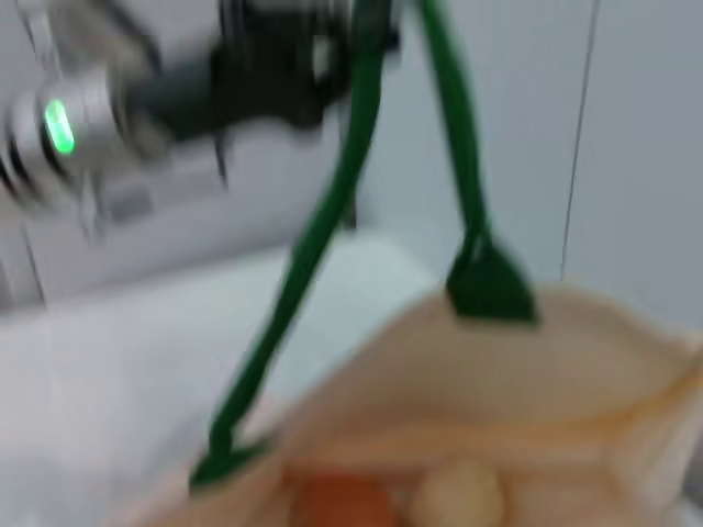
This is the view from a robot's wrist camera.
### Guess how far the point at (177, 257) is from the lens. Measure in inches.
29.9 in or so.

